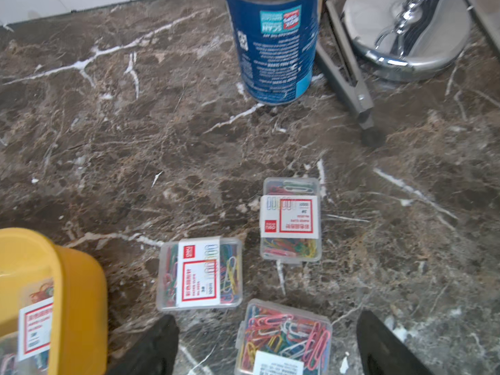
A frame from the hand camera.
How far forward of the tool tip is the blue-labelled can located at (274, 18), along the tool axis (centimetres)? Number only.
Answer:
15.0
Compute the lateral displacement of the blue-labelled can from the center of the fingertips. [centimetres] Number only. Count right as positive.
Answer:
0.3
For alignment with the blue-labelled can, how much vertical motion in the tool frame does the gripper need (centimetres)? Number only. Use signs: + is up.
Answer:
12.2
